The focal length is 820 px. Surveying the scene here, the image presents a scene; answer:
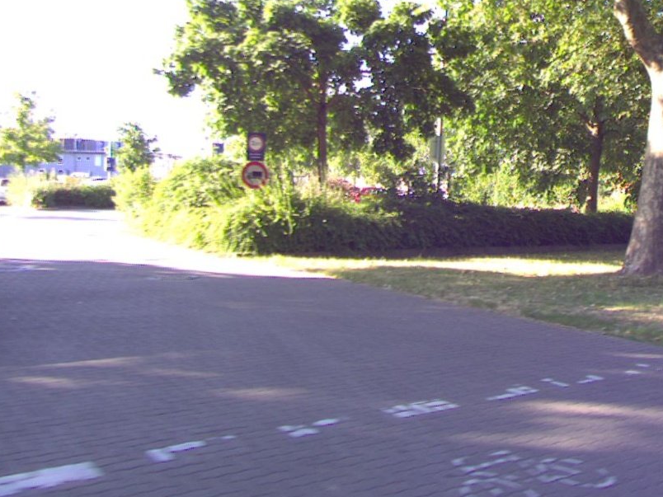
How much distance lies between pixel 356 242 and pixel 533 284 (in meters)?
6.48

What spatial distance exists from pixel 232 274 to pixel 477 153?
12.8 m

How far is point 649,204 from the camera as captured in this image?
541 inches

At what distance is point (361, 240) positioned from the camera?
18278 millimetres

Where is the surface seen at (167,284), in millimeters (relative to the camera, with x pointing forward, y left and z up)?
(11628, 2173, -469)

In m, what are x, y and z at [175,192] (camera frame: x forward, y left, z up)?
(20.16, 3.62, 1.29)

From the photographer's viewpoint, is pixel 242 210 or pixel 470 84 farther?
pixel 470 84

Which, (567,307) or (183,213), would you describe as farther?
(183,213)

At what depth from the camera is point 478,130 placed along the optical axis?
23918 millimetres

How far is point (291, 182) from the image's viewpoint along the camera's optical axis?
60.7ft

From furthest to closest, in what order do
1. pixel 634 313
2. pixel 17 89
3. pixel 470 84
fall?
1. pixel 17 89
2. pixel 470 84
3. pixel 634 313

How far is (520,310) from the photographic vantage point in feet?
32.5

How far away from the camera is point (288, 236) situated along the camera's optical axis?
1760 cm

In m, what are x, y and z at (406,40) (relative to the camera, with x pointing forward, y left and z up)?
(18.39, -1.71, 4.55)

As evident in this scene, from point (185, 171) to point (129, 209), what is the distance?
3.00 metres

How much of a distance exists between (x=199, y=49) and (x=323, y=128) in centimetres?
547

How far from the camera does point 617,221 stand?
74.0 ft

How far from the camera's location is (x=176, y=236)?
64.2 feet

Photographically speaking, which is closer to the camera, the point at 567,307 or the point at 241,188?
the point at 567,307

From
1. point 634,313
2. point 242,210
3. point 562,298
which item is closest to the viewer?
point 634,313

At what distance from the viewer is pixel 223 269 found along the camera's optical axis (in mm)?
14038

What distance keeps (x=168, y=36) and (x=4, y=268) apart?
7630 mm

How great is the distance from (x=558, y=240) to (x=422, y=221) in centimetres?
468
